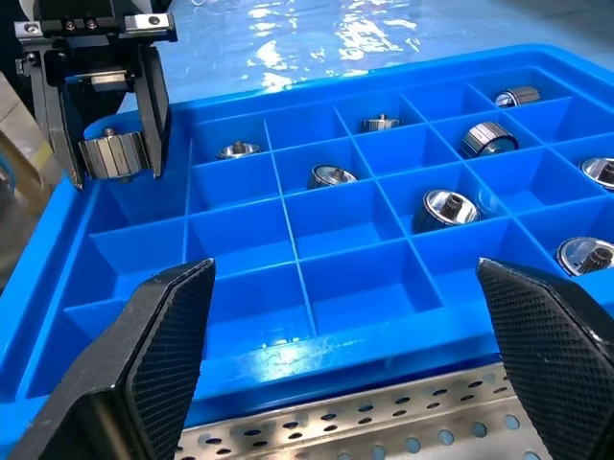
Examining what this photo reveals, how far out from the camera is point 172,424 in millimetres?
70

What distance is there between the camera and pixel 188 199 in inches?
8.88

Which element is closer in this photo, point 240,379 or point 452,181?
point 240,379

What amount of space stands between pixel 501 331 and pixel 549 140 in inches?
9.80

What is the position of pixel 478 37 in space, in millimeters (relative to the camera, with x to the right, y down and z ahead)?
(229, -250, 484)

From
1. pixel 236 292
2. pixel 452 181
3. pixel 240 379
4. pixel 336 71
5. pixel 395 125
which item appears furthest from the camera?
pixel 336 71

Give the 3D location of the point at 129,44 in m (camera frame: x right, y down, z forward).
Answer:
(-0.091, -0.099, 0.199)

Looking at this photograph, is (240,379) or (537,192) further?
(537,192)

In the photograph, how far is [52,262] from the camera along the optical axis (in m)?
0.180

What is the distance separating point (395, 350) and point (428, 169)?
0.427 feet

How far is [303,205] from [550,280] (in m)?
0.153

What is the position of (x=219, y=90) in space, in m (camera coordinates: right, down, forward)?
(-0.094, -0.160, 0.432)

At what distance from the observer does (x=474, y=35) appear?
48.8 cm

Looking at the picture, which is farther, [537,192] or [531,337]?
[537,192]

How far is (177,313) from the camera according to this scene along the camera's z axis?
7.5 cm

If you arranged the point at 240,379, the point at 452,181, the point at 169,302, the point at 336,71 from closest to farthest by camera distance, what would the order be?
the point at 169,302, the point at 240,379, the point at 452,181, the point at 336,71

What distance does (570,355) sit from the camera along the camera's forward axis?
0.217 feet

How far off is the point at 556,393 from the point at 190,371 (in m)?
0.072

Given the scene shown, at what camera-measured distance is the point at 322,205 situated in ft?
0.731

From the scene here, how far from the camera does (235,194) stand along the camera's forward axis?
259 mm

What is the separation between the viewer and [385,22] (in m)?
0.564

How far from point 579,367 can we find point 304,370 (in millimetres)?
78

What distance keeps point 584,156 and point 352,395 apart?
21.8cm
